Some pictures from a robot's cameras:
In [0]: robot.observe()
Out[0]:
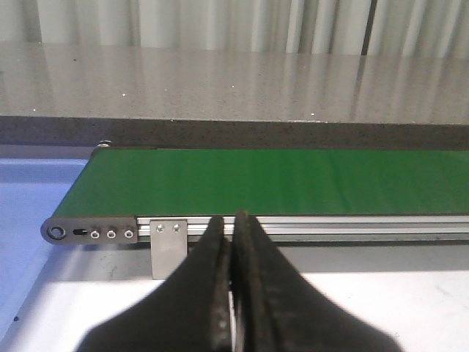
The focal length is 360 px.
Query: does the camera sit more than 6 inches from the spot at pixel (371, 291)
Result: Yes
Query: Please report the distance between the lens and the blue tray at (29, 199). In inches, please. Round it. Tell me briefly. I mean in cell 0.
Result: The camera is 19 inches from the blue tray at (29, 199).
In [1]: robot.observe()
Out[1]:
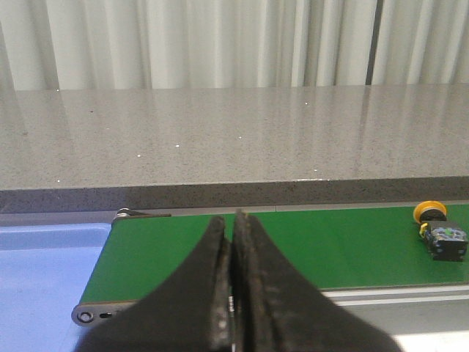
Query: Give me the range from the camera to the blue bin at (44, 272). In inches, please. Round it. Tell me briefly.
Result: About 20 inches from the camera.
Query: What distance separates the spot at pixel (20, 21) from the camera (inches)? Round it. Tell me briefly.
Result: 40 inches or so.
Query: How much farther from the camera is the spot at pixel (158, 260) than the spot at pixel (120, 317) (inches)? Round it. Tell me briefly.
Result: About 14 inches further away.
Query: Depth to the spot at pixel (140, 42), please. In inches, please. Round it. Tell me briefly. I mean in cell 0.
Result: Looks like 43 inches.
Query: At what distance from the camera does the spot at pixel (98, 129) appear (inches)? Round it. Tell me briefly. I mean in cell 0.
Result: The camera is 19 inches from the spot at pixel (98, 129).
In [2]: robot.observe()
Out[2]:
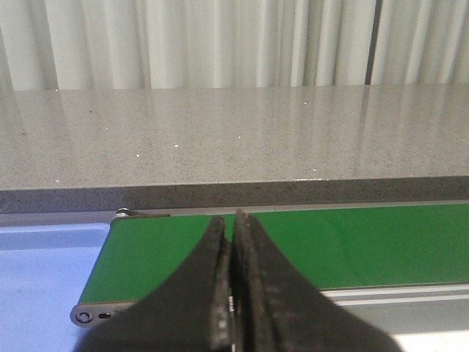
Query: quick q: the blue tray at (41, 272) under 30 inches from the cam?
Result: Yes
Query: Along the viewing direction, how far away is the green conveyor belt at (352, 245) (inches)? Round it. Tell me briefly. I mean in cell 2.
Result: Approximately 17 inches.
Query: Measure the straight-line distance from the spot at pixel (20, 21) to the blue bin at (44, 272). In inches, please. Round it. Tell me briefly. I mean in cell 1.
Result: Around 32 inches, point to point.
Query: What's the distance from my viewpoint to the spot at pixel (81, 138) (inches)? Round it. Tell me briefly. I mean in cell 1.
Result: Its depth is about 28 inches.
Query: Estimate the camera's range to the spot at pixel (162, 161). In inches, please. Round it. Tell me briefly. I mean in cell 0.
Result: Close to 17 inches.
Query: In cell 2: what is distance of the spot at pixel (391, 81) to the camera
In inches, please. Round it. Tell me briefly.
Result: The camera is 46 inches from the spot at pixel (391, 81).
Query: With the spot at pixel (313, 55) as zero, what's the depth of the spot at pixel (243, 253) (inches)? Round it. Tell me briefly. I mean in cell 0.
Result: -38 inches.
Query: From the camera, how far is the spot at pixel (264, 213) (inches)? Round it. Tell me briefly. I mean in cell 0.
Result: I'd estimate 13 inches.
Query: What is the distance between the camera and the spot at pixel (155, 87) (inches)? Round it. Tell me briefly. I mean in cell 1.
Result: It's 45 inches away.
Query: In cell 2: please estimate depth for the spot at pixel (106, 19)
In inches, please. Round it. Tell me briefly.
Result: It's 40 inches away.
